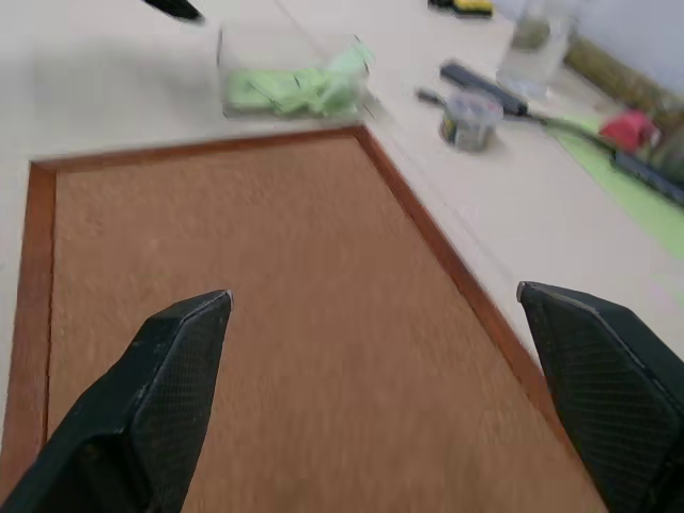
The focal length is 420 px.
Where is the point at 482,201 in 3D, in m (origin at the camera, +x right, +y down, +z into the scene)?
(0.134, -0.052, 0.388)

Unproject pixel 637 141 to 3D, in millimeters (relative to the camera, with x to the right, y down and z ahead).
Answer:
(341, -133, 476)

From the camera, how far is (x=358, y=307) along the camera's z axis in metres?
0.28

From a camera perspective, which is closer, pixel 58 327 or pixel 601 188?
pixel 58 327

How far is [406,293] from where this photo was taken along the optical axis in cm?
29.4

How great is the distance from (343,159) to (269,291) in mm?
164

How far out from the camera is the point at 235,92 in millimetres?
438

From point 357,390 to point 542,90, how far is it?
48.1 cm

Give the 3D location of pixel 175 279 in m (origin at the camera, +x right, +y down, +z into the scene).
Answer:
(-0.105, 0.014, 0.273)

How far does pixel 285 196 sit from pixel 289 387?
162 mm

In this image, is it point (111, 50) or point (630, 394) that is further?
point (111, 50)

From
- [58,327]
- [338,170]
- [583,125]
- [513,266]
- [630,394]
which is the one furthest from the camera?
[583,125]

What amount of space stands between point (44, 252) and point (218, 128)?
7.54 inches

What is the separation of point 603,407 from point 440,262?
247 millimetres

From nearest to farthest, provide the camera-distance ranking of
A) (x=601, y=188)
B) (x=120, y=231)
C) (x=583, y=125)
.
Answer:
1. (x=120, y=231)
2. (x=601, y=188)
3. (x=583, y=125)

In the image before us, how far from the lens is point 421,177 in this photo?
40.0 cm

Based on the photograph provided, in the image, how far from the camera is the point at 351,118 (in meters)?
0.45

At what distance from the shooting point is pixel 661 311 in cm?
33.1

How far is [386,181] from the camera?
0.37m

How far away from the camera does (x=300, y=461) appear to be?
0.702 feet

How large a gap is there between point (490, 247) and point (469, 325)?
0.10 m

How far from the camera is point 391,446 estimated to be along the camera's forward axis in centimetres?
22.5

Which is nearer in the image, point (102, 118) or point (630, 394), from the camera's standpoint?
point (630, 394)
